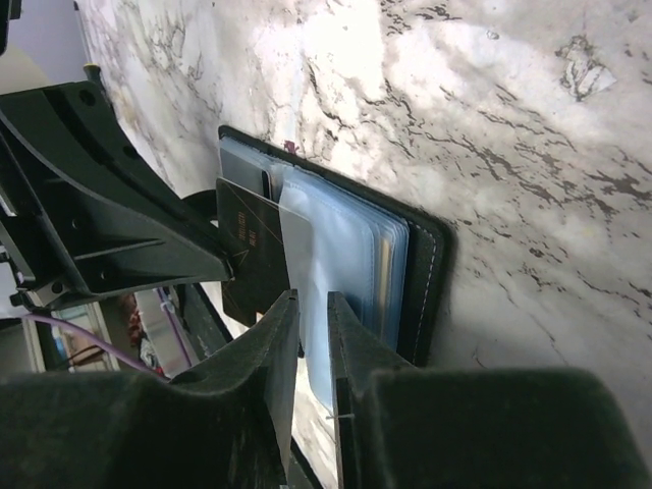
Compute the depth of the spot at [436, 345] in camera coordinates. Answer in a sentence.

Seen from the camera, the spot at [436, 345] lies at a depth of 130 mm.

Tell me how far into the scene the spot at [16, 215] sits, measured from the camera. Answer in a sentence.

The picture puts the spot at [16, 215] at a depth of 181 mm.

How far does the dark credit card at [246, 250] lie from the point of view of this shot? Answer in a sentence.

The distance between the lens and the dark credit card at [246, 250] is 187 mm.

